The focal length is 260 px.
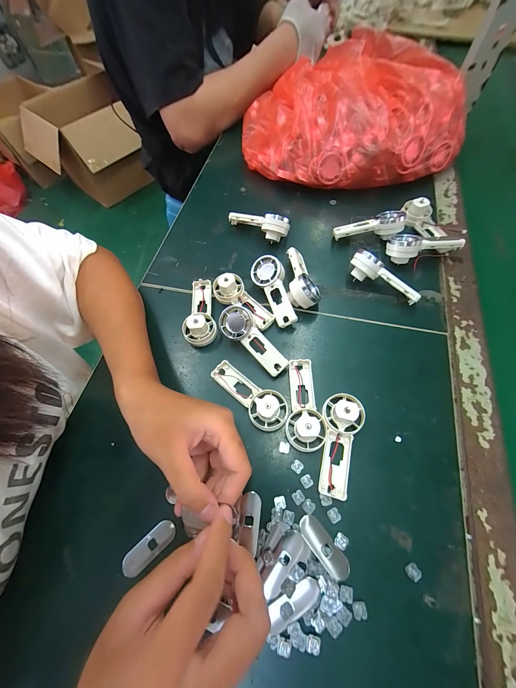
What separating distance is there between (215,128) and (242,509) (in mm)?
631

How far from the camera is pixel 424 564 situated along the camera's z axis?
0.690ft

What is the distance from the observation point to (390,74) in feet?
1.28

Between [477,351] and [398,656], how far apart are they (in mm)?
280

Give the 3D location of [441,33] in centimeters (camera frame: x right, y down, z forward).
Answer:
(41.0, -69.3, 57.6)

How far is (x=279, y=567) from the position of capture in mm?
212

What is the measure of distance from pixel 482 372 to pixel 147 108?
0.72m

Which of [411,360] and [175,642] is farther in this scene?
[411,360]

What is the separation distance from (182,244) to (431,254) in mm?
352

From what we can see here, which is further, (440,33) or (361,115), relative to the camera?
(440,33)

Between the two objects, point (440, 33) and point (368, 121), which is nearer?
point (368, 121)

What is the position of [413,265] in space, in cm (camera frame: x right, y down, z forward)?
(20.6, -10.4, 34.1)

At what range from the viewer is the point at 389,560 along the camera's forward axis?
0.21m

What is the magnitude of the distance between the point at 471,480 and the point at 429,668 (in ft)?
0.46

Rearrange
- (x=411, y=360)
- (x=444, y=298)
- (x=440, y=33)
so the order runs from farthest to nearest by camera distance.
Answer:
1. (x=440, y=33)
2. (x=444, y=298)
3. (x=411, y=360)

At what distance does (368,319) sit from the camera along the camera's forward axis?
0.32 meters

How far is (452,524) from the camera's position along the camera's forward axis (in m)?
0.22

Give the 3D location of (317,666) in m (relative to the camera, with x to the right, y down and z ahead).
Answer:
(0.043, 0.235, 0.188)

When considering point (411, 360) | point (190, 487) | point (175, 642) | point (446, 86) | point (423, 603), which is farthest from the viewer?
point (446, 86)

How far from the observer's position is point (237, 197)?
0.44 meters

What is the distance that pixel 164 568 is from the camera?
6.33 inches

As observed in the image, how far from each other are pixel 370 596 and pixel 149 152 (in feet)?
3.17

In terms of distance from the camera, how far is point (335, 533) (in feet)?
0.73
